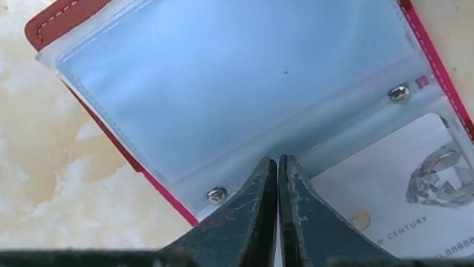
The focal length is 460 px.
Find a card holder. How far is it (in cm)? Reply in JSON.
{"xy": [238, 49], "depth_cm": 13.5}
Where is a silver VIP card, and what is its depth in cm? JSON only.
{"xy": [412, 189], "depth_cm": 15.1}
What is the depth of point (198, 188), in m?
0.15
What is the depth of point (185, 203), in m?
0.16
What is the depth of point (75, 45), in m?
0.13
